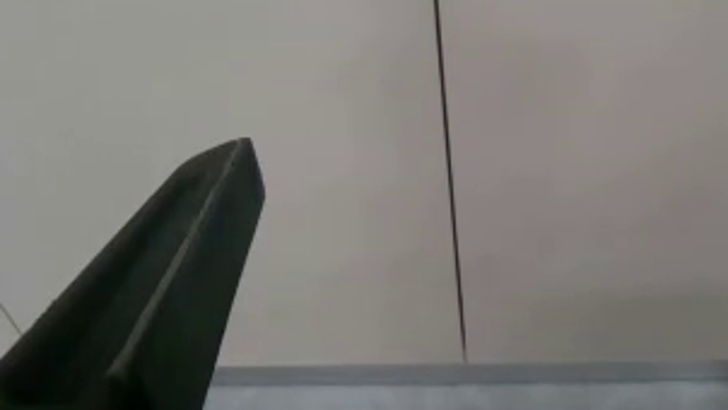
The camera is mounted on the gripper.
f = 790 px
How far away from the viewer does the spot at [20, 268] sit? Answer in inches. approx. 27.4 inches
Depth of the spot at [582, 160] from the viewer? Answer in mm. approx. 543 millimetres
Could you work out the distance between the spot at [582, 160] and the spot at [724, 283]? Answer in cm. approx. 19.3 centimetres
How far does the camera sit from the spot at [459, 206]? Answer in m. approx. 0.590 metres
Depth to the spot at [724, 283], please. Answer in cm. approx. 62.2 centimetres
